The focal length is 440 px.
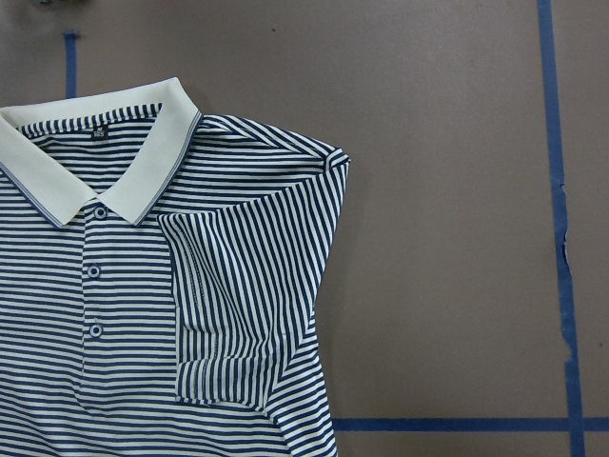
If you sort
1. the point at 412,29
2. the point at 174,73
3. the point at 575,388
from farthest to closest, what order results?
the point at 174,73 → the point at 412,29 → the point at 575,388

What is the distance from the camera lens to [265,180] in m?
0.361

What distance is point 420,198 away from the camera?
1.141 ft

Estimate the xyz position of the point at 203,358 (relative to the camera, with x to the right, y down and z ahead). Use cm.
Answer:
(-8.3, 10.7, 35.8)

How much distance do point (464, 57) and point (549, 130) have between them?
0.087m

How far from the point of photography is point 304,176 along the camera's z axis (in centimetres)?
35.4

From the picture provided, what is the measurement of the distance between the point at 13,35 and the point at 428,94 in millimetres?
379

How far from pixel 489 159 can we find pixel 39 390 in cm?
41.6

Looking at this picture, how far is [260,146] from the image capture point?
0.364m

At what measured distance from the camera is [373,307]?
34.7 cm

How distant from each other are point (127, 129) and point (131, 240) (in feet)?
0.310

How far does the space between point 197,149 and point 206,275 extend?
4.16 inches

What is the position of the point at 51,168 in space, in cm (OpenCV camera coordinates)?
(-21.8, -5.0, 37.8)

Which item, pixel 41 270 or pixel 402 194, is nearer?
pixel 402 194

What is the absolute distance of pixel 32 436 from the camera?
0.368 m

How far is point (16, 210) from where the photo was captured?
0.388 metres

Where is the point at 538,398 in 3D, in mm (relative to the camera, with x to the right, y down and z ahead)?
(172, 127, 325)

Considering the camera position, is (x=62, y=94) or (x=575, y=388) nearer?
(x=575, y=388)

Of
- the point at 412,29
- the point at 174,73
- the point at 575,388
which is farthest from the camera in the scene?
the point at 174,73

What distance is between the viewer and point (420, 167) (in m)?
0.350

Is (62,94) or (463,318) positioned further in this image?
(62,94)

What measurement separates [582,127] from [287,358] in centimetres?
28.6

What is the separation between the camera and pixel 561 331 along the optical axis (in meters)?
0.326
